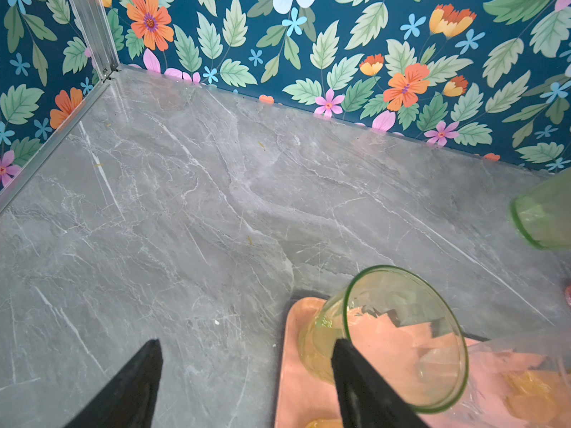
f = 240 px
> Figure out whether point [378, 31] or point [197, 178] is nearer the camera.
Point [197, 178]
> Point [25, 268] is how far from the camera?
About 23.6 cm
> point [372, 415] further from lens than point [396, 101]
No
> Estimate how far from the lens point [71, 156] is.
About 32.0 cm
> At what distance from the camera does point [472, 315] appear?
About 36.5 cm
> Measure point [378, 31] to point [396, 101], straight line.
About 13.1 cm
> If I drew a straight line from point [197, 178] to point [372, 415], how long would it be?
About 34.8 cm
